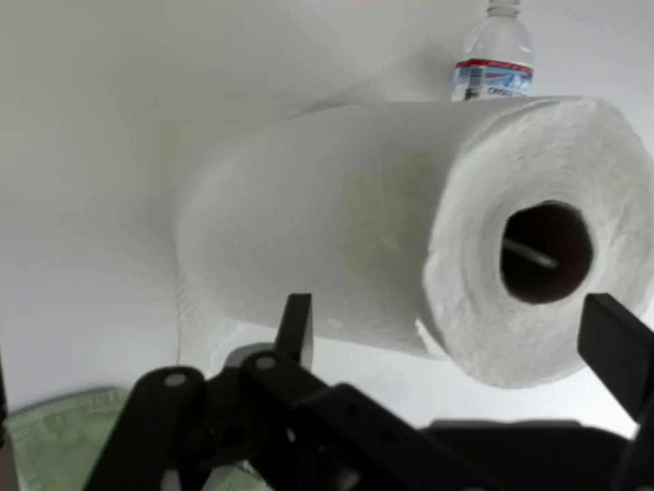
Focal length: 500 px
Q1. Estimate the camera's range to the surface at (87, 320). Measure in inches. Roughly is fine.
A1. 19 in

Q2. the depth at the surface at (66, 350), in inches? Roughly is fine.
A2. 19 in

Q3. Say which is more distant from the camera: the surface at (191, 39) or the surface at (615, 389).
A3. The surface at (191, 39)

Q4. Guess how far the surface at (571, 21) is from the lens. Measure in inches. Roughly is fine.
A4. 18 in

